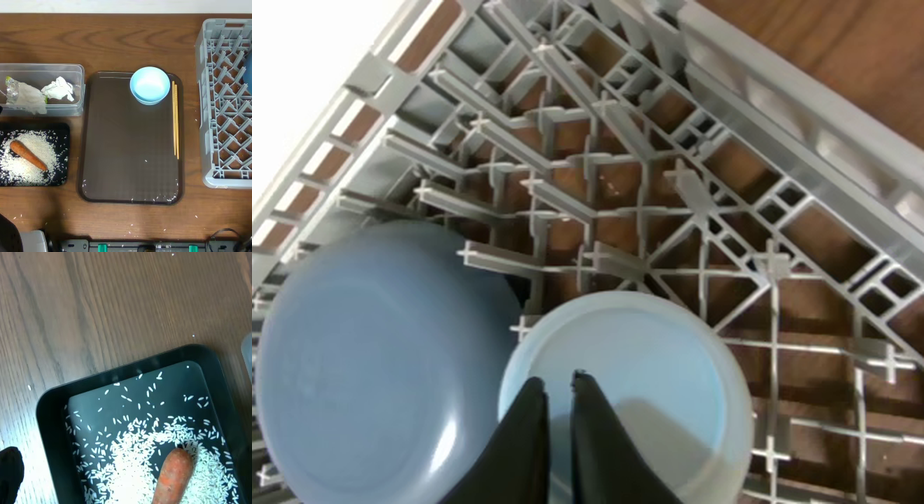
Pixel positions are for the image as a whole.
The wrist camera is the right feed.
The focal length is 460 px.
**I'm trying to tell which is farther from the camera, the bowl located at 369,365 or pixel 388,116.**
Pixel 388,116

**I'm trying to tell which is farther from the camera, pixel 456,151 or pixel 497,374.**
Pixel 456,151

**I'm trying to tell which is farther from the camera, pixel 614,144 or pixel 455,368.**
Pixel 614,144

